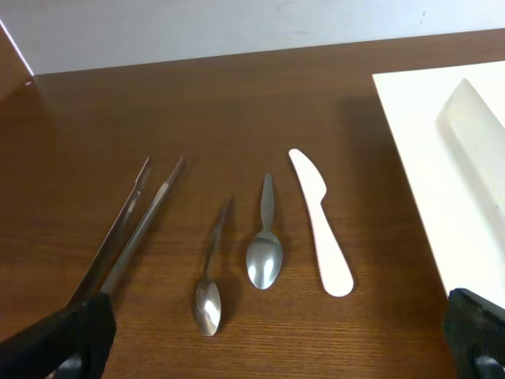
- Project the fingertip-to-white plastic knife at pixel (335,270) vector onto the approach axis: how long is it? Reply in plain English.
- Close to 14.0 centimeters.
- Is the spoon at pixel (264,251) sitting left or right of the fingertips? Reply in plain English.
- left
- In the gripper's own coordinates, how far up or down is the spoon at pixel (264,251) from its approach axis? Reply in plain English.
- Shift 9.3 centimeters down.
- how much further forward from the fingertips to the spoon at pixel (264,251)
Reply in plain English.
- 15.2 centimeters or so.
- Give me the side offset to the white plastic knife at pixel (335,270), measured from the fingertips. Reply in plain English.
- I'd say 4.1 centimeters to the right.
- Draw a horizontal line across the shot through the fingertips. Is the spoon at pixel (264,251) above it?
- Yes.
